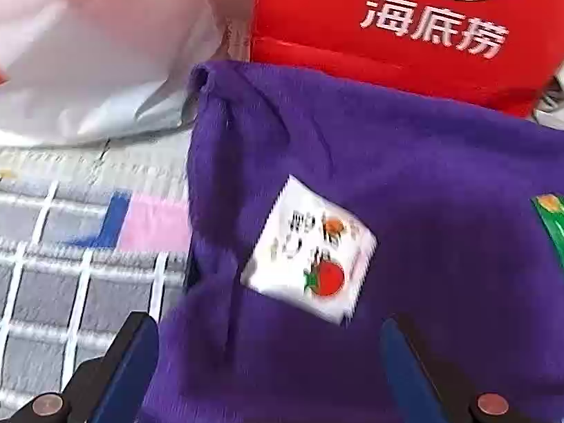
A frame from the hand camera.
Say the depth of the white packet. A rough figure will do. -> roughly 9 inches
Determine whether the white packet is narrower than 1 inch. Yes or no? -> no
